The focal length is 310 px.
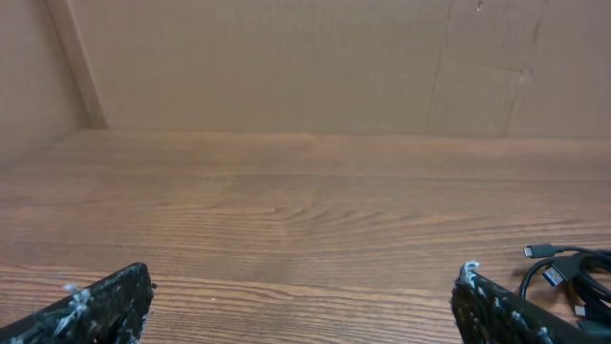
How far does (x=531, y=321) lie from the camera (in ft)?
0.212

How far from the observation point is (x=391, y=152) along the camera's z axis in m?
0.545

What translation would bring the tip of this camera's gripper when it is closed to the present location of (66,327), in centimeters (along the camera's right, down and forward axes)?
(-4.8, -0.2, -3.3)

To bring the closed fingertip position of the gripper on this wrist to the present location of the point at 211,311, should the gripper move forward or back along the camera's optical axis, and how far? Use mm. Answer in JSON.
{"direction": "forward", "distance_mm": 183}

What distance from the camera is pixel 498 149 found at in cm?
54.3

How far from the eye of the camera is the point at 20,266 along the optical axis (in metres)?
0.331

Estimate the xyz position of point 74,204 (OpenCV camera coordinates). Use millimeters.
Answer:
(-323, 45, 428)

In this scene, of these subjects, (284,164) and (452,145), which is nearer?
(284,164)

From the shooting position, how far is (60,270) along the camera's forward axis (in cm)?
32.4

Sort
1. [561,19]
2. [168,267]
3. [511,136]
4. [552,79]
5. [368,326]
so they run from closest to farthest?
1. [368,326]
2. [168,267]
3. [561,19]
4. [552,79]
5. [511,136]

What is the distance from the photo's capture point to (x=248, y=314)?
27.5 cm

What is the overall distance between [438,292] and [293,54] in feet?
1.469

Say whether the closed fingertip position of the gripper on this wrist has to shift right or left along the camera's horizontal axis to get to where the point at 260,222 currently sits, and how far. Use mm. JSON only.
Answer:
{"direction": "left", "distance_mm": 57}

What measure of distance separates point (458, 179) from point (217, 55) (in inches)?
18.40

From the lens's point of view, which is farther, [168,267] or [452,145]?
[452,145]

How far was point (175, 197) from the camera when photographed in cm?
43.8

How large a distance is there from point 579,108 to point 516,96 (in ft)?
0.388

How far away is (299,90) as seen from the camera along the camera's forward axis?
1.934 ft

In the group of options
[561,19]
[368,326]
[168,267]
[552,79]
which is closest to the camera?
[368,326]

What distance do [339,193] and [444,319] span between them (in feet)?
0.691

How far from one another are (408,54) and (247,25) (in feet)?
0.939

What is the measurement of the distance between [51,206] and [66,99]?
321 mm

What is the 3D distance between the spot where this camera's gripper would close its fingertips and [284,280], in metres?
0.224

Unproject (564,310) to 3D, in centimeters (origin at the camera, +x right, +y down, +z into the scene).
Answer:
(22.7, 12.1, 27.0)

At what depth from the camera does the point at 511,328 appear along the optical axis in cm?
7.0

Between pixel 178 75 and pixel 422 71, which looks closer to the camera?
pixel 422 71

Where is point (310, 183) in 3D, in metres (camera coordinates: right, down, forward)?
(0.006, 0.017, 0.460)
